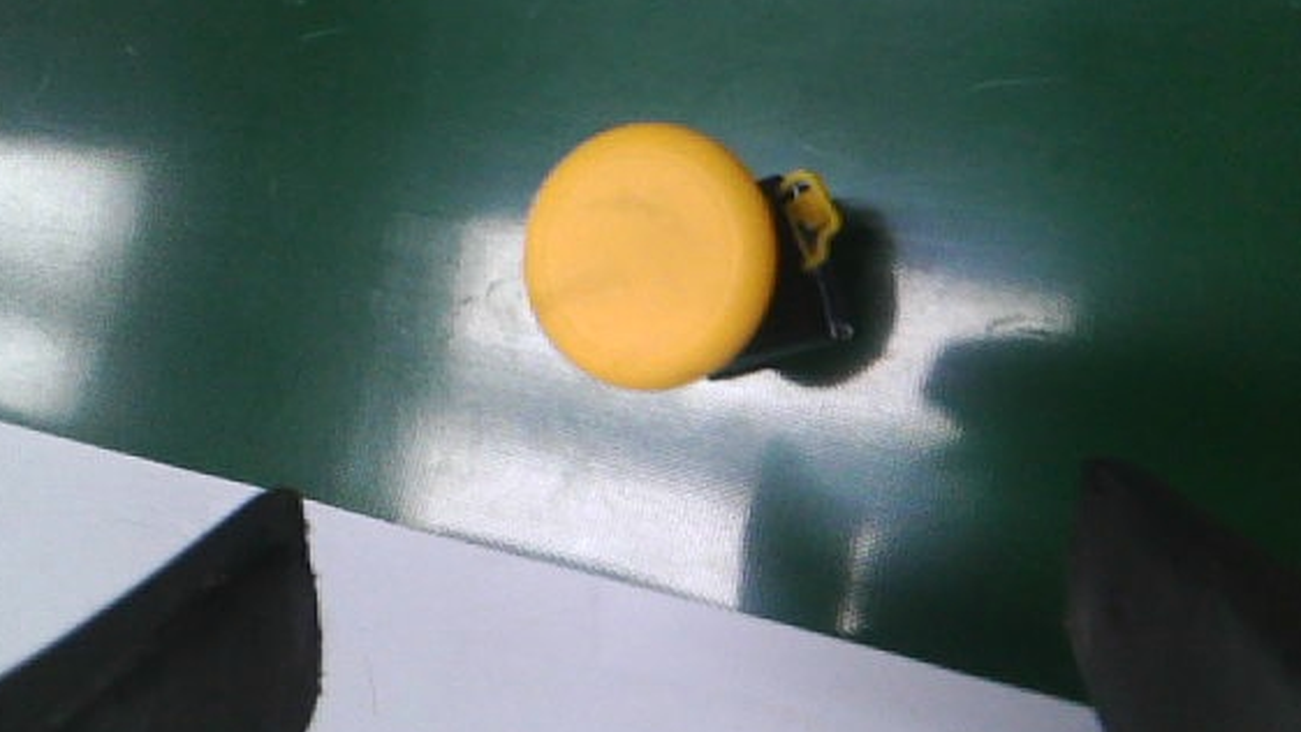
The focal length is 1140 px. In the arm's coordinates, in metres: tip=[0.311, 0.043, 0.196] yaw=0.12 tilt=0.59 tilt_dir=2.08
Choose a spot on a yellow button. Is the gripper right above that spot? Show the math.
Yellow button: pixel (649, 267)
Spot straight below the gripper: (848, 514)
Offset right in the picture ≈ -0.016 m
Offset up in the picture ≈ 0.037 m
Picture right, in the arm's axes = (cos(yaw), sin(yaw)) = (cos(0.12), sin(0.12)) = (0.993, 0.120)
Picture up, in the arm's axes = (-sin(yaw), cos(yaw)) = (-0.120, 0.993)
Move = offset right × picture right + offset up × picture up = -0.016 × (0.993, 0.120) + 0.037 × (-0.120, 0.993) = (-0.020, 0.035) m
Goal = tip + move = (0.311, 0.043) + (-0.020, 0.035) = (0.291, 0.078) m
Length of the move = √((-0.020)² + 0.035²) = 0.040 m
Lined up (within 0.02 m)? 0.040 ≥ 0.02, so no
